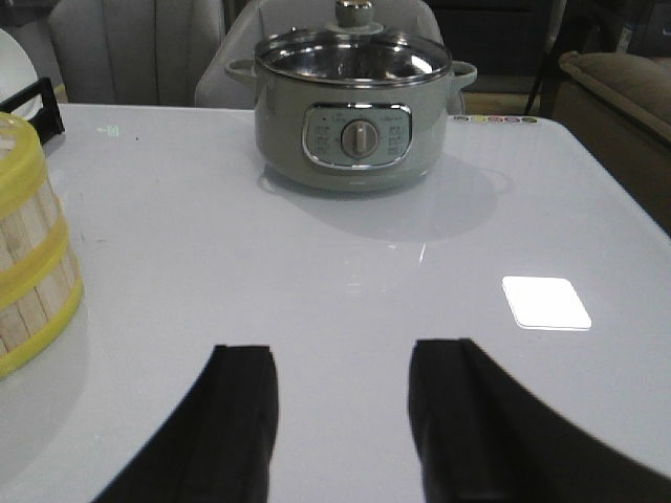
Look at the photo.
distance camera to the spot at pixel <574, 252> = 540 mm.
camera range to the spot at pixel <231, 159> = 701 mm.
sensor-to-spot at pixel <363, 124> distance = 545 mm.
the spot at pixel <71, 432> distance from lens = 345 mm.
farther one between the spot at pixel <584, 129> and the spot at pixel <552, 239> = The spot at pixel <584, 129>.
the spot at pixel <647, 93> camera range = 1241 mm.
